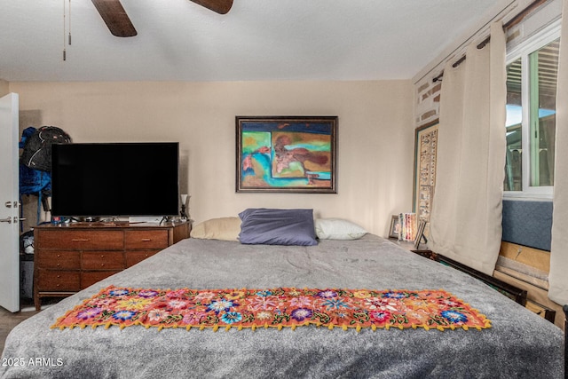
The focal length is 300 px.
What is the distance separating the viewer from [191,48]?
2553mm

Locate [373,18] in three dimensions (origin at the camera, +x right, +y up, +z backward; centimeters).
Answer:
(63, 121, -210)

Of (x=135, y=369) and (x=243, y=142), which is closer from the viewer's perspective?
(x=135, y=369)

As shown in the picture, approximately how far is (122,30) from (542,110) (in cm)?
244

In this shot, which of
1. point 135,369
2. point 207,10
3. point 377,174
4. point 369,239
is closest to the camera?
point 135,369

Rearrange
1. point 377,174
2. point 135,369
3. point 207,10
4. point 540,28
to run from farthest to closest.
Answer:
1. point 377,174
2. point 207,10
3. point 540,28
4. point 135,369

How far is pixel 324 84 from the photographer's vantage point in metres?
3.28

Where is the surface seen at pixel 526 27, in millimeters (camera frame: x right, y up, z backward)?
(1404, 934, -1716)

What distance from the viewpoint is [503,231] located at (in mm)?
1859

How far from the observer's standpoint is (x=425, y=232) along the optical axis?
2846 mm

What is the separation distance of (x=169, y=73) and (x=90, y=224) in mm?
1732

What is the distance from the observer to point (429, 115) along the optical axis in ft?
9.57

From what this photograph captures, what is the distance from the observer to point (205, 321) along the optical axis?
3.60 feet

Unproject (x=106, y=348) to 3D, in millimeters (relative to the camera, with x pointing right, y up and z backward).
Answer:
(-595, -534, -998)

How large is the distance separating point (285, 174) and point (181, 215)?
121 centimetres

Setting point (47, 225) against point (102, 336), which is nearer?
point (102, 336)

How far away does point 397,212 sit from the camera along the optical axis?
3.30 meters

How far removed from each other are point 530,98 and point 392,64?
137cm

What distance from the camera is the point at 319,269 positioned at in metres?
1.84

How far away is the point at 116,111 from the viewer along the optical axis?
3.35 meters

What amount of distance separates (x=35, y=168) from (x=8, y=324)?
1.51 meters

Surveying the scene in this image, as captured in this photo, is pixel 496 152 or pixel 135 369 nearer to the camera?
pixel 135 369

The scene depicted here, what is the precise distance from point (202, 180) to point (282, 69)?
147 cm
